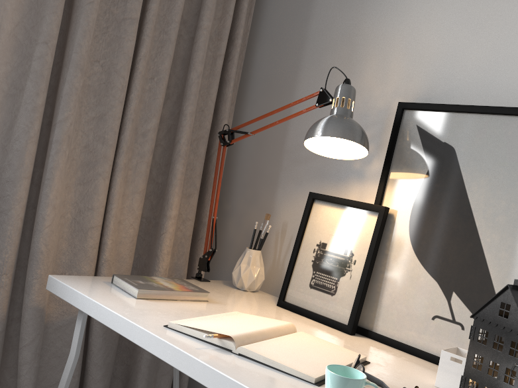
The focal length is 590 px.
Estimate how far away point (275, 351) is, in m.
1.195
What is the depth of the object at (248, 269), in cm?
180.3
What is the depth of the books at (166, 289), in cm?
151.8
